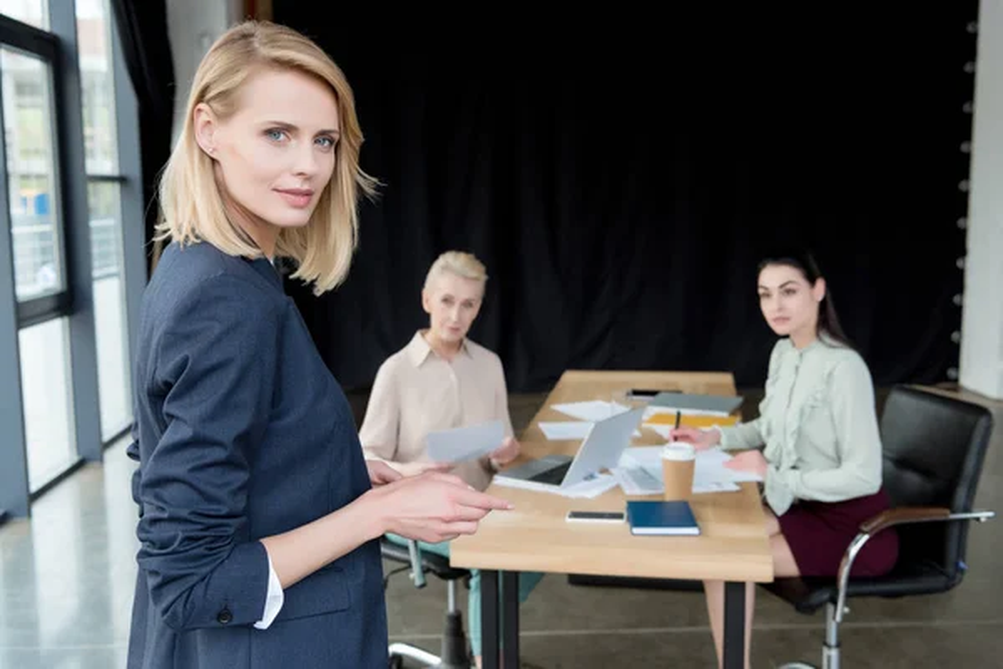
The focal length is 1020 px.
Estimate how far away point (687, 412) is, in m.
3.365
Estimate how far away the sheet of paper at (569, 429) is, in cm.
312.4
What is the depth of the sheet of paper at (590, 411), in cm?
344.3
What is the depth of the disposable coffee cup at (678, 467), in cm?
233.6
